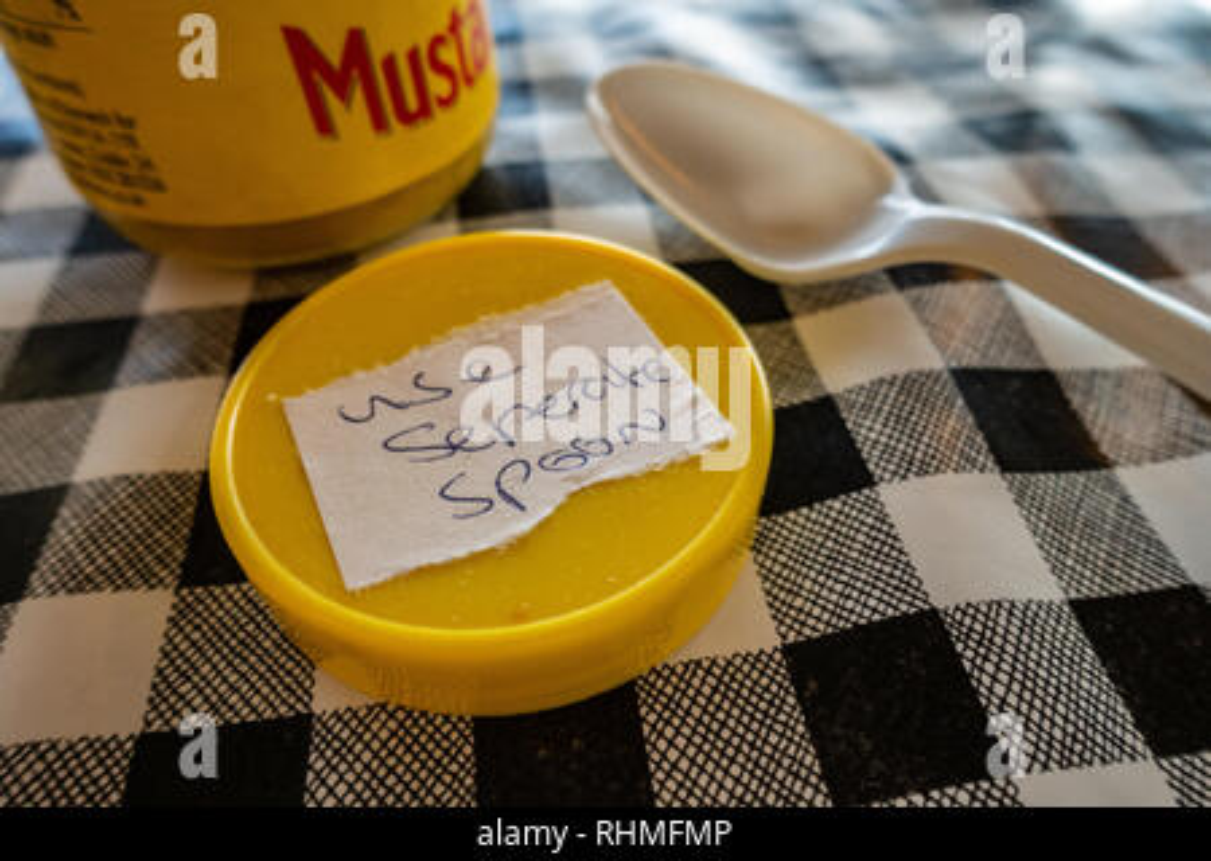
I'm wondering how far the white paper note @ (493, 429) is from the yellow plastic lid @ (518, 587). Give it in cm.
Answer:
2.7 centimeters.
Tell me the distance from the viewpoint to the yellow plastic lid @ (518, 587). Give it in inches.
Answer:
5.0 inches.
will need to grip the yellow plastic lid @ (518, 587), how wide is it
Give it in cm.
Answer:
6.4 centimeters.
